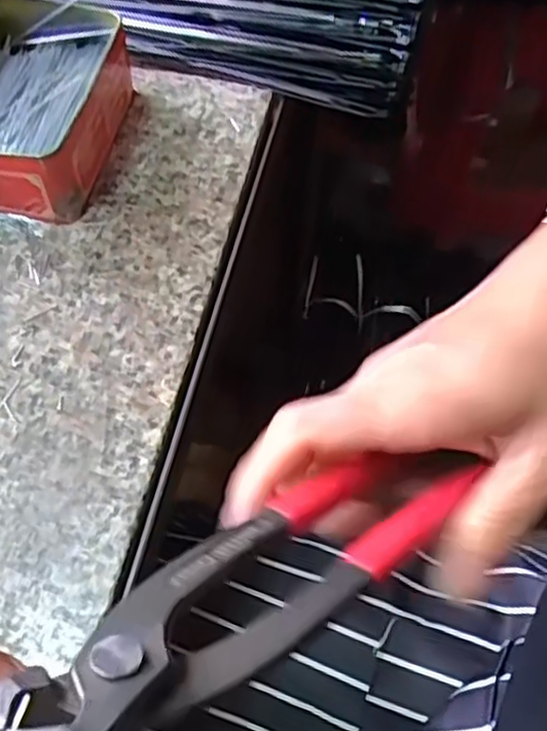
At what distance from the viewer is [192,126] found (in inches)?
16.92

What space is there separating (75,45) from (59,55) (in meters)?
0.01

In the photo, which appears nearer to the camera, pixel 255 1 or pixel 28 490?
pixel 28 490

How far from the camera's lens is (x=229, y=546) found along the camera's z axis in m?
0.18

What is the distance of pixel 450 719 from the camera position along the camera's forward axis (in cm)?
35.0

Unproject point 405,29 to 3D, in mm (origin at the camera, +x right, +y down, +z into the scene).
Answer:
(78, -199, 434)

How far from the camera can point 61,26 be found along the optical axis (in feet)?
1.36

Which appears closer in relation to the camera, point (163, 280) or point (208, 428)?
point (163, 280)

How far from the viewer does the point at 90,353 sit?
1.150 ft

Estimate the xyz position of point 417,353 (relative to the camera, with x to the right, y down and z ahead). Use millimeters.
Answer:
(44, -4, 221)

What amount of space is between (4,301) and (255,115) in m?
0.19

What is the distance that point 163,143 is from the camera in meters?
0.42

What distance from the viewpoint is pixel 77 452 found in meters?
0.32

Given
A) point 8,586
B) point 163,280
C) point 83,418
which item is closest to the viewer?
point 8,586

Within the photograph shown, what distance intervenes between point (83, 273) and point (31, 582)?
16.1 centimetres

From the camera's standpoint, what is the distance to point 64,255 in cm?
38.0

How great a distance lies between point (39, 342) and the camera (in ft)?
1.16

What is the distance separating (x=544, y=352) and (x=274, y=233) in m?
0.86

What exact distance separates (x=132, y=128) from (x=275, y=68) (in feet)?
0.31

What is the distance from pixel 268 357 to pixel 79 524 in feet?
2.43

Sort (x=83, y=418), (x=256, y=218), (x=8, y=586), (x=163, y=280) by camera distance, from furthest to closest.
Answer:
(x=256, y=218) → (x=163, y=280) → (x=83, y=418) → (x=8, y=586)

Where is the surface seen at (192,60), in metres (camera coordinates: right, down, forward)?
(-0.052, -0.195, 0.463)

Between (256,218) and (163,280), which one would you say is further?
(256,218)
